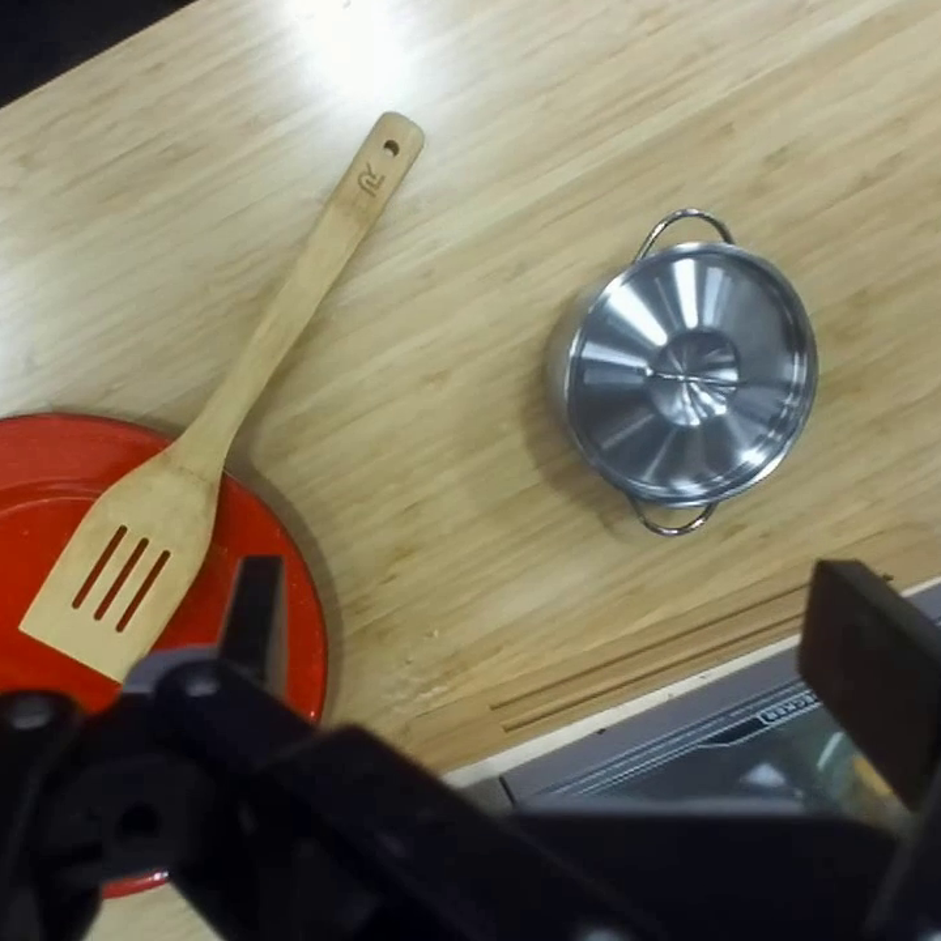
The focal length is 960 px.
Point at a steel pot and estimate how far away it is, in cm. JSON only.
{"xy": [684, 344], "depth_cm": 43.2}
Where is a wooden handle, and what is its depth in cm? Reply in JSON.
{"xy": [388, 152], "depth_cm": 45.3}
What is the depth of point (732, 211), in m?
0.48
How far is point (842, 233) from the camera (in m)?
0.49
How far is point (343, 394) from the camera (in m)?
0.48
